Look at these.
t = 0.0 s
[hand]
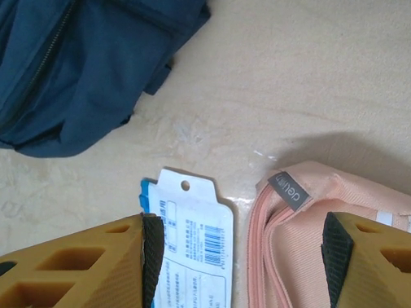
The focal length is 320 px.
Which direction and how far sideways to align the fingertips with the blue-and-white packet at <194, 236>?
37 millimetres left.
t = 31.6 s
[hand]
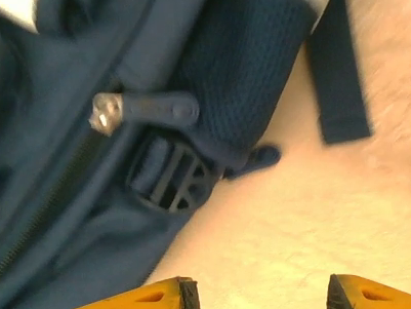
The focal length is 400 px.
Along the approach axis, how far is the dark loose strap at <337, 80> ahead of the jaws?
Approximately 133 millimetres.
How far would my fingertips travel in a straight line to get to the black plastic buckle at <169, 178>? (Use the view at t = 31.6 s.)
Approximately 84 millimetres.
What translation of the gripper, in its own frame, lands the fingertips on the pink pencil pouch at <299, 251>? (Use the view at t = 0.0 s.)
34 millimetres right; 88 millimetres down; 66 millimetres forward.
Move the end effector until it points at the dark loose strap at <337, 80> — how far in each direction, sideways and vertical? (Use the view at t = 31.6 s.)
37 millimetres right; 11 millimetres up.
